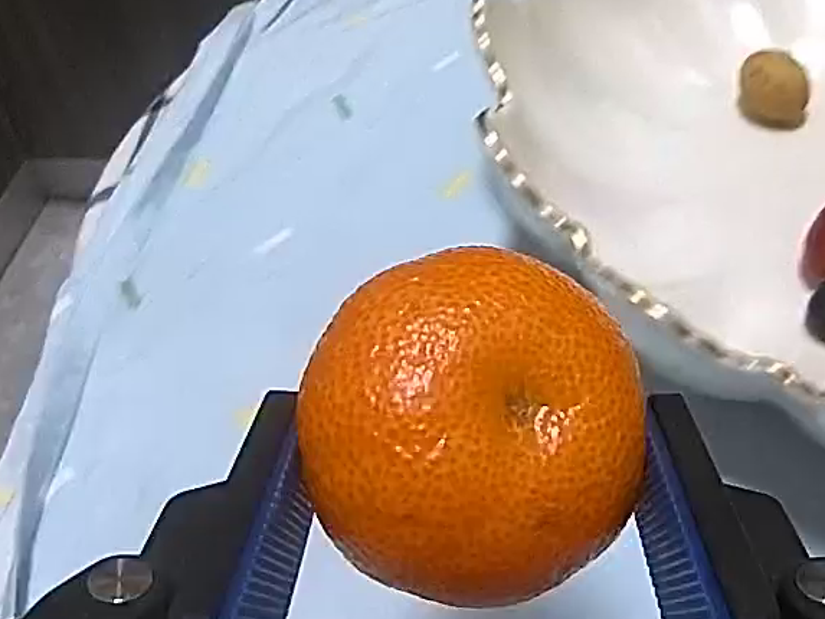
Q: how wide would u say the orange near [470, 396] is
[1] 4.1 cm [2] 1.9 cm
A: [1] 4.1 cm
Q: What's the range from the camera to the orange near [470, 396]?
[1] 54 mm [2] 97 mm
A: [2] 97 mm
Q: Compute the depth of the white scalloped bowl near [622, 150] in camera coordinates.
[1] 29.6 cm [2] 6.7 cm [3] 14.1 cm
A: [1] 29.6 cm
